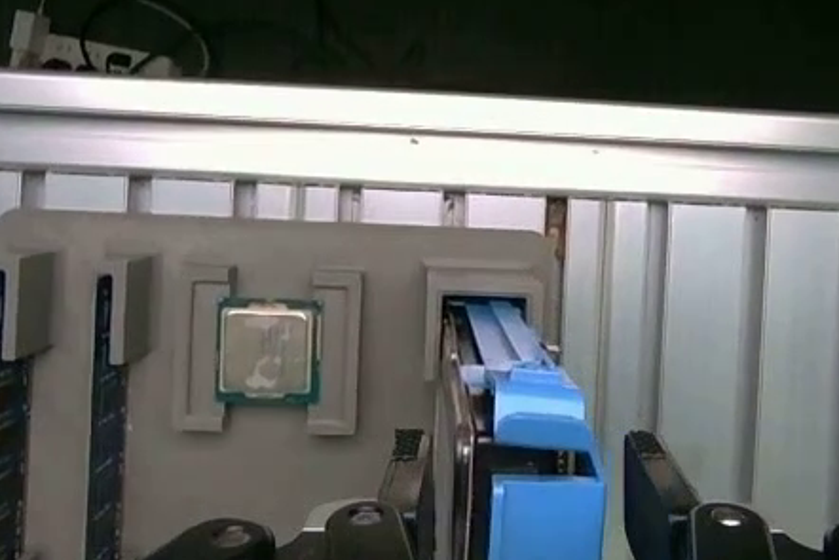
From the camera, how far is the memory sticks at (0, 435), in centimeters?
25.6 cm

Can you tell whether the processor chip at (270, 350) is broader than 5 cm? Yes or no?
No

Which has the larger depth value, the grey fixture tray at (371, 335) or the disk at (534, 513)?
The grey fixture tray

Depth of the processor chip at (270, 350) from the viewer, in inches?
10.5 in

